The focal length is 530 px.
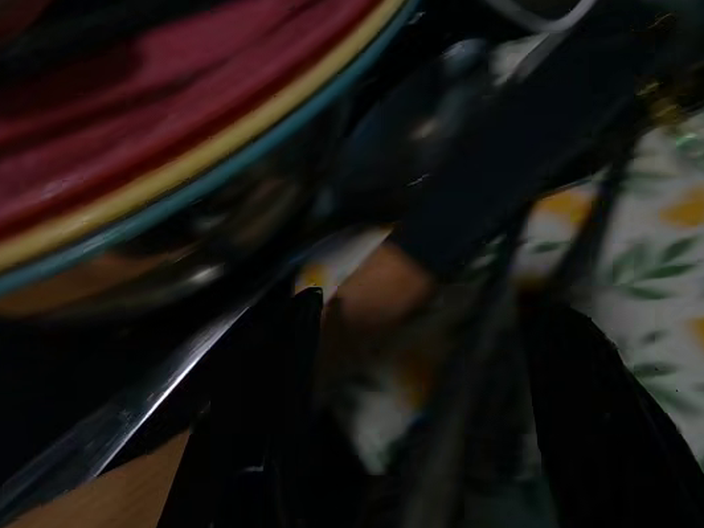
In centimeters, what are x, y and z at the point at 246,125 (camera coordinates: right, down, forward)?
(-1.9, -2.5, 9.5)

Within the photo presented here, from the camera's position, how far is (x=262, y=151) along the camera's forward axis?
0.100 m

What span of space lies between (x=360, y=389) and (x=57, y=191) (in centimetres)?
8.3

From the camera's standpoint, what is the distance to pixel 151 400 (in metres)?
0.136

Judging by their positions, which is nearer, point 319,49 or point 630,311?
point 319,49

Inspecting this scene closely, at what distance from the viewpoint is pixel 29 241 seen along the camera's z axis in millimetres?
86

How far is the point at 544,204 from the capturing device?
0.542 feet

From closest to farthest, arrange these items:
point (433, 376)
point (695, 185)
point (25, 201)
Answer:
1. point (25, 201)
2. point (433, 376)
3. point (695, 185)

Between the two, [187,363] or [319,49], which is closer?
[319,49]

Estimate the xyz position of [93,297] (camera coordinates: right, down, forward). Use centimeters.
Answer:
(-6.3, 0.8, 13.1)

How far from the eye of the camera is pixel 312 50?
0.327 ft

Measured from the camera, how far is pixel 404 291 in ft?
0.456

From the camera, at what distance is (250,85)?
0.318 ft

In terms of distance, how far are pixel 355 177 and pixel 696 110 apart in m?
0.129

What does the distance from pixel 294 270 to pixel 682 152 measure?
0.455 ft

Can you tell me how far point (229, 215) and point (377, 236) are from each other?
1.90 inches

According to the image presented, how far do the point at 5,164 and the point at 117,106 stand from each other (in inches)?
0.86

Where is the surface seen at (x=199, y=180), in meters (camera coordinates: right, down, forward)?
(-0.027, -0.015, 0.094)

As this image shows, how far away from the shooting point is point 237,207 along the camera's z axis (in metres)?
0.130

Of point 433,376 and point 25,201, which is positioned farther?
point 433,376

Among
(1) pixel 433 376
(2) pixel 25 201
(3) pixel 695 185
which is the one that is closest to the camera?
(2) pixel 25 201

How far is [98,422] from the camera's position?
13.9 cm

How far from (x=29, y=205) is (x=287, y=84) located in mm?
48
